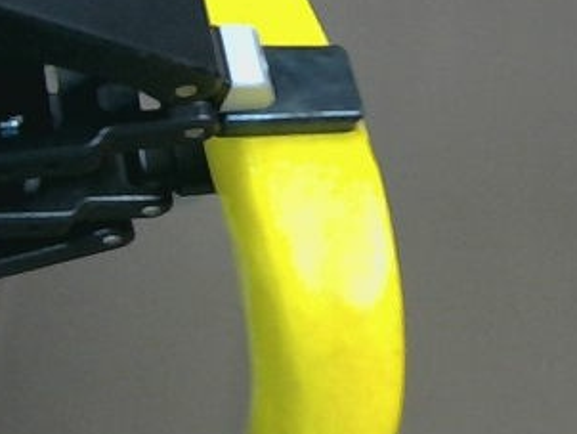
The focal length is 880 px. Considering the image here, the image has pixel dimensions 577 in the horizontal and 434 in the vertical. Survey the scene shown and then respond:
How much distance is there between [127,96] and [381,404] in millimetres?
98

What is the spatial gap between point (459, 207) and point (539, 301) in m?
0.057

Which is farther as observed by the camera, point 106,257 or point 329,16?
point 106,257

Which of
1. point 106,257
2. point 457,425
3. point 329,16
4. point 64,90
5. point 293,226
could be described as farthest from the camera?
point 106,257

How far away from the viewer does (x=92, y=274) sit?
0.526 m

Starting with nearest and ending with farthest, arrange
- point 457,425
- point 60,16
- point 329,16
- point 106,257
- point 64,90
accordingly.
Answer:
1. point 60,16
2. point 64,90
3. point 457,425
4. point 329,16
5. point 106,257

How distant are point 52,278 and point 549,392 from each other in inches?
11.88

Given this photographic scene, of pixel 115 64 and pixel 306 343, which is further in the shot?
pixel 306 343

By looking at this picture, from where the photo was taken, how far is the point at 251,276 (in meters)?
0.223

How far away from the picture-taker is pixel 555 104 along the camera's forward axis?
1.286ft

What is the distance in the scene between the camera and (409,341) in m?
0.419

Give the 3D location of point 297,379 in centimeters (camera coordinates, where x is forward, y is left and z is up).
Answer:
(22.3, -0.2, -4.0)

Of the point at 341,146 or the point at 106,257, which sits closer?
the point at 341,146

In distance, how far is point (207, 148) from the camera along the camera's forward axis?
0.720 ft

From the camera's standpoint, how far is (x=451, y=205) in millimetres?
412

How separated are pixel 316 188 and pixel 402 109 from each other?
221 millimetres

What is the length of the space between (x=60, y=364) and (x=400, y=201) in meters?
0.229

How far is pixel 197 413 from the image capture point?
47.1 cm

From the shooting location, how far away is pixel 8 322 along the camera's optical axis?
0.555 m

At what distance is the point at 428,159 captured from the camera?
42.2 cm

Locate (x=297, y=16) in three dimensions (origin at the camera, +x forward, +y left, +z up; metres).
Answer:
(0.240, -0.002, 0.055)

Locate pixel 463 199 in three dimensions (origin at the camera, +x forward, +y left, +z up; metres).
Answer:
(0.410, -0.082, 0.008)

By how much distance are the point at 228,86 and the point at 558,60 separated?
24.0 cm
